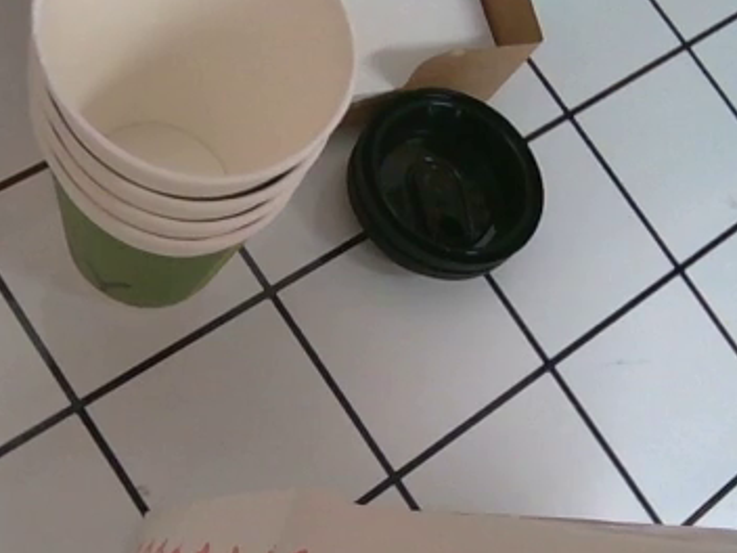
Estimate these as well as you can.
How wide must the gripper open to fit around the black lid? Roughly is fine.
The breadth of the black lid is about 9 cm.
Tell me the distance between the camera and the mint-green cup seen at (137, 275). Roughly is fine.
The estimated depth of the mint-green cup seen at (137, 275) from the camera is 30 cm.
What depth would a depth sensor at the camera report for the black lid? Roughly is fine.
The camera sees the black lid at a depth of 39 cm.
